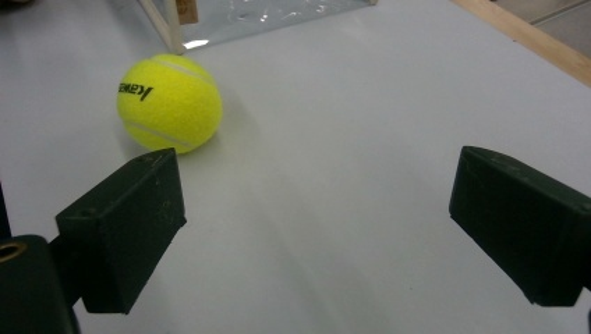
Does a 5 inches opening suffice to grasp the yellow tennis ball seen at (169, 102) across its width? yes
